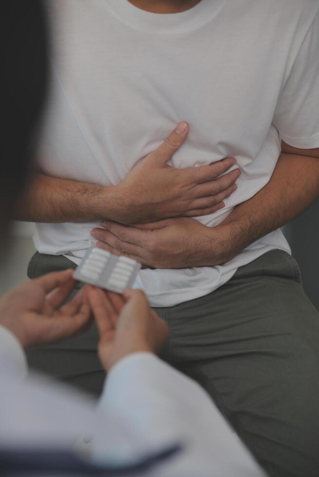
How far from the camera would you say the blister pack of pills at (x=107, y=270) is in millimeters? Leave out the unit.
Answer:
1040
